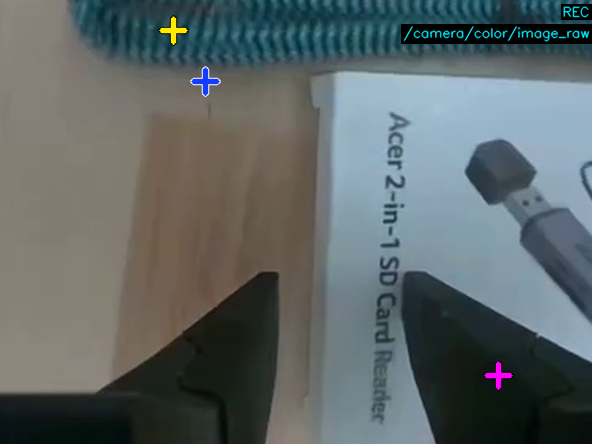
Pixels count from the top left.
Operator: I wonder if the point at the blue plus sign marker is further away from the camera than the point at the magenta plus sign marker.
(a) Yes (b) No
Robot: a
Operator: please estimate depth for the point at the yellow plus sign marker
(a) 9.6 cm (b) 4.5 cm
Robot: a
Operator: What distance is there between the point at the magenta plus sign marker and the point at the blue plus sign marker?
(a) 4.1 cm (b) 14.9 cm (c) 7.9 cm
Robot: c
